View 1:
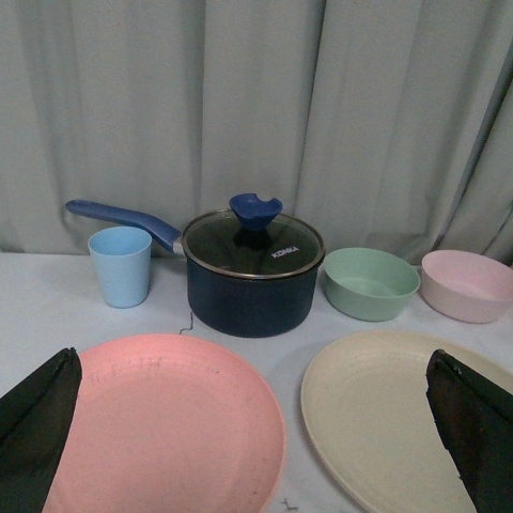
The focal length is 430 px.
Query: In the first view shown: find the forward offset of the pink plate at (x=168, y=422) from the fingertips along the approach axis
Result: 19 cm
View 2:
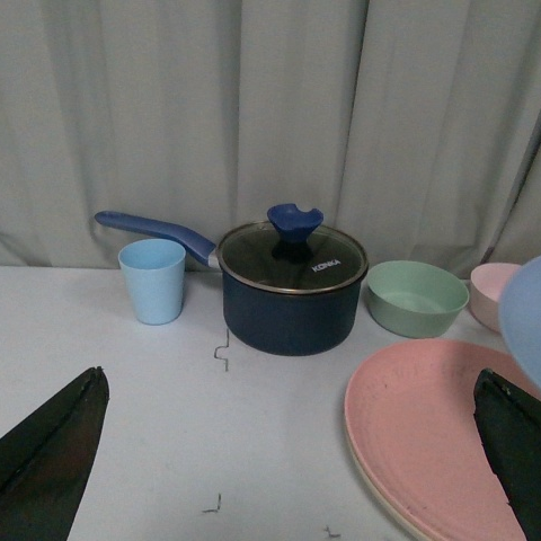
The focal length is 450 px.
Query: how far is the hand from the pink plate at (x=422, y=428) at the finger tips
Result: 36 cm
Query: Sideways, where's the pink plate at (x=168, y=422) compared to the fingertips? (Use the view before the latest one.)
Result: left 4 cm
